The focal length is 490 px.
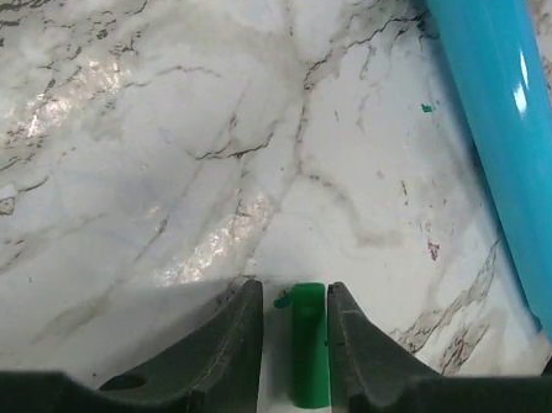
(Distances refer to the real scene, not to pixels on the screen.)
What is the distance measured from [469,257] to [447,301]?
0.025m

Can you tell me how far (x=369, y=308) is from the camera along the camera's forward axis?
18.0cm

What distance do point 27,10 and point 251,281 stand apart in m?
0.090

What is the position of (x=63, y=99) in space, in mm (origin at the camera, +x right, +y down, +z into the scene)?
(-54, -27, 129)

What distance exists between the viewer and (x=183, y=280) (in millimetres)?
142

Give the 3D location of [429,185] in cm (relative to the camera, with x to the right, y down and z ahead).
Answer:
(6.5, -0.9, 20.2)

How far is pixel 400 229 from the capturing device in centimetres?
19.2

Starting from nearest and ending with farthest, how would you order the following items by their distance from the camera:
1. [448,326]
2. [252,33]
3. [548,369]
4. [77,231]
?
[77,231]
[252,33]
[448,326]
[548,369]

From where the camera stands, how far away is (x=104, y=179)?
0.436ft

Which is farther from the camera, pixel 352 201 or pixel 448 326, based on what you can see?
pixel 448 326

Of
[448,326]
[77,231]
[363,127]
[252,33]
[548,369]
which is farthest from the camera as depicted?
[548,369]

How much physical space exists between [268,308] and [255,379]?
3.9cm

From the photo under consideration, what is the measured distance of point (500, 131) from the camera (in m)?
0.195

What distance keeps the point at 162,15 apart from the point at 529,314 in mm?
221

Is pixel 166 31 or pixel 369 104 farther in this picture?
pixel 369 104

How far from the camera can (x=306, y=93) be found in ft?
0.559

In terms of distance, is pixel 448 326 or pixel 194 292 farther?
pixel 448 326

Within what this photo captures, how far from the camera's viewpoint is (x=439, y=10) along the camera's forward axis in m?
0.187

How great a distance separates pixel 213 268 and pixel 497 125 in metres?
0.131

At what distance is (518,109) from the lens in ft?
0.623

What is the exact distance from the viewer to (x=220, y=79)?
153 mm

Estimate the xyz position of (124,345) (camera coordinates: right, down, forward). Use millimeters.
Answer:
(-41, 38, 132)
